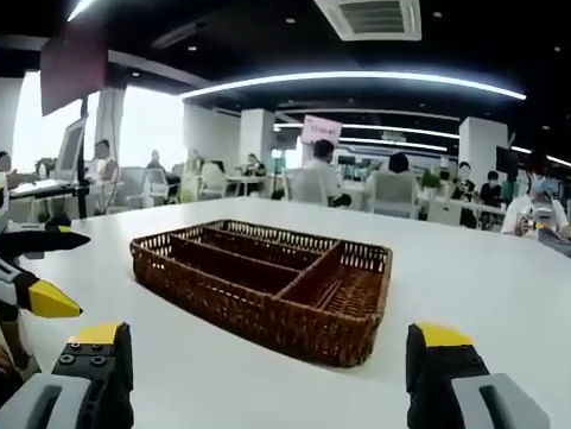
The depth of point (x=184, y=122) is 4.24 m.
The depth of point (x=171, y=347) is 0.19 m.
The depth of point (x=268, y=150) is 5.00 m.
The depth of point (x=299, y=310) is 0.20 m.
The depth of point (x=114, y=352) is 0.07 m.
